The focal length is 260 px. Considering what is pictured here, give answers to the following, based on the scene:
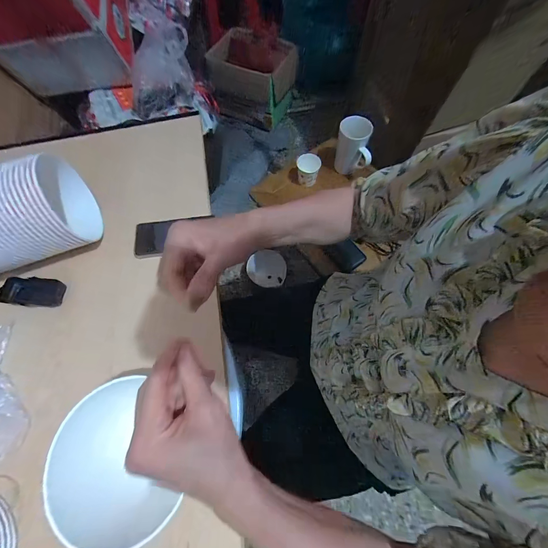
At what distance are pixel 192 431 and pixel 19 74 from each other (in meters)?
1.39

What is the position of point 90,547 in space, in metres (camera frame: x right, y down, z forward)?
(-0.182, 0.270, 0.256)

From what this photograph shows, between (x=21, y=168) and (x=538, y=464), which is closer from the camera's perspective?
(x=538, y=464)

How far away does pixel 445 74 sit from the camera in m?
0.62

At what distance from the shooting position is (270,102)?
1.40 metres

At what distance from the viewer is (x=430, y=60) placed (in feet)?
1.88

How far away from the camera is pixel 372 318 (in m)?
0.38

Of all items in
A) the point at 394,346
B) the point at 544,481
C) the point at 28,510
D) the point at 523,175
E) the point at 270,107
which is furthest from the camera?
the point at 270,107

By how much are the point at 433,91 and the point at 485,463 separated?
80.2cm

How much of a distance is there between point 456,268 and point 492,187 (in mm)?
77

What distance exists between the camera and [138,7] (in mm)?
941

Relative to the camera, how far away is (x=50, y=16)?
0.75 meters

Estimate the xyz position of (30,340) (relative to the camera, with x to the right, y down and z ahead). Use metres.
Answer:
(-0.434, 0.119, 0.461)

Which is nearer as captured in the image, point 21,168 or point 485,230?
point 485,230

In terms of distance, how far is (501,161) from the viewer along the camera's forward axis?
227 millimetres

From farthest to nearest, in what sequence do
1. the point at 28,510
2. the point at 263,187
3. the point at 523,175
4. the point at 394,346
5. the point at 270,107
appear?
the point at 270,107, the point at 263,187, the point at 28,510, the point at 394,346, the point at 523,175

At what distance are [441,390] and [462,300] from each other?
86 mm

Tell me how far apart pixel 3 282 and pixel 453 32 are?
1.02 m

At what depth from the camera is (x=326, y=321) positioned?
46.0 centimetres

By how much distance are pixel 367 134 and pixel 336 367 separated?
0.65 metres

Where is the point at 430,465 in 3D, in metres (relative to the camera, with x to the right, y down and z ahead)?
(0.137, 0.168, 0.227)

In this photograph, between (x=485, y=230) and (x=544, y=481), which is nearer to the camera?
(x=544, y=481)

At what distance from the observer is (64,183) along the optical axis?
0.50m
